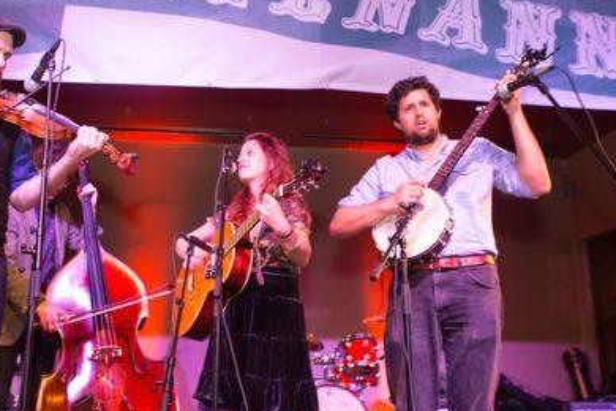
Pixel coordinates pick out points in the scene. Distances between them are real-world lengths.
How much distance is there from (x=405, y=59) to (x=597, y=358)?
18.6 feet

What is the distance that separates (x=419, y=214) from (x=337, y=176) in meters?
5.10

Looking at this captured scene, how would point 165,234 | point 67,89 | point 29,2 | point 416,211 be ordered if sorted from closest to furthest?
point 416,211 < point 29,2 < point 67,89 < point 165,234

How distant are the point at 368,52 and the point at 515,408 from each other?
5148 mm

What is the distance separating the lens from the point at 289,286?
3147 mm

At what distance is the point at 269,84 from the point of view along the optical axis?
12.4 ft

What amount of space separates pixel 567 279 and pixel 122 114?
5.96m

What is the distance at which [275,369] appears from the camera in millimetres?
2974

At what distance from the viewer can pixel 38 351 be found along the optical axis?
3.65 meters

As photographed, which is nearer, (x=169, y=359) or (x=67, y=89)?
(x=169, y=359)

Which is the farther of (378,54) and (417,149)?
(378,54)

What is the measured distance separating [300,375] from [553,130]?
5667mm

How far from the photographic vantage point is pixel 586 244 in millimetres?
8249

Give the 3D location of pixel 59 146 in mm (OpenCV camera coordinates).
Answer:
(-1314, -313, 3182)

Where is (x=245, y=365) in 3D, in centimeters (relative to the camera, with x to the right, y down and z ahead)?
(-30, 76, 293)

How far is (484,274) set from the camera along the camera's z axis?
278 cm

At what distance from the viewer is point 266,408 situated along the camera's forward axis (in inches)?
114

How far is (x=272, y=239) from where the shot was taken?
3054mm

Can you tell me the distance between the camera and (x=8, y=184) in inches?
99.6

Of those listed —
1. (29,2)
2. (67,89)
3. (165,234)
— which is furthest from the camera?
(165,234)

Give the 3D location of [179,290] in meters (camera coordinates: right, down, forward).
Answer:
(-0.72, 0.47, 3.44)

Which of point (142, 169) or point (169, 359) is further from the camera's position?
point (142, 169)

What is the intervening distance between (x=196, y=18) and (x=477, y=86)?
1846 mm
